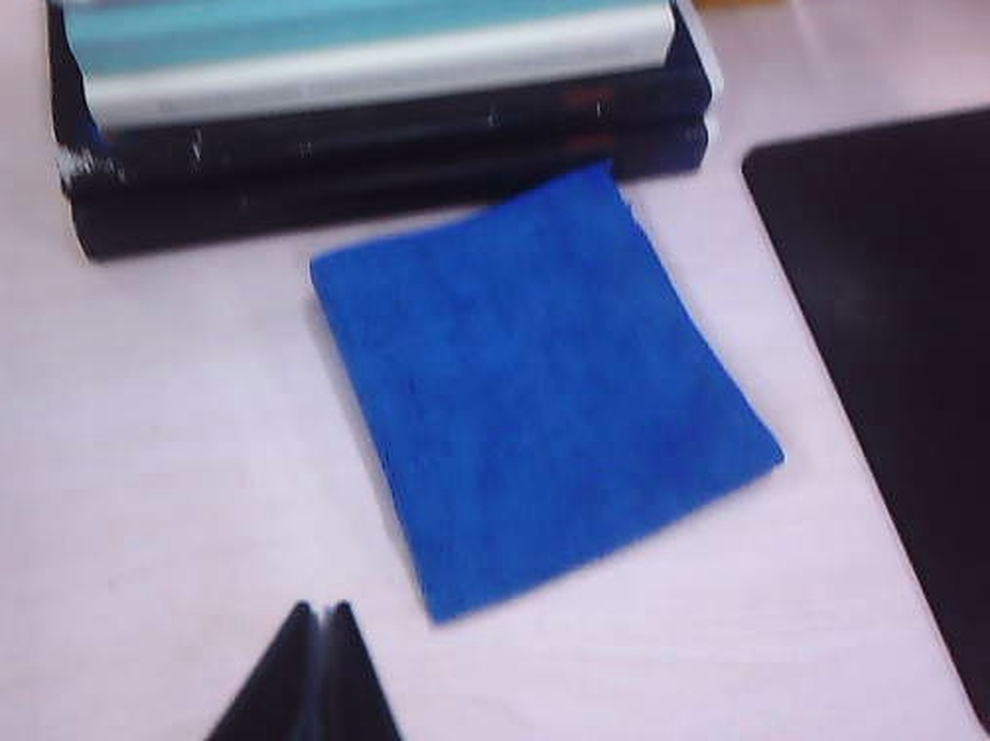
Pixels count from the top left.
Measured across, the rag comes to 15 cm.
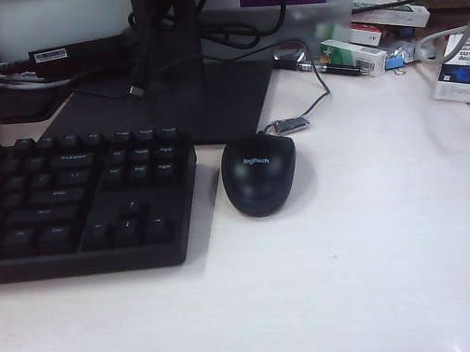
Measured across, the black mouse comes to 6 cm.
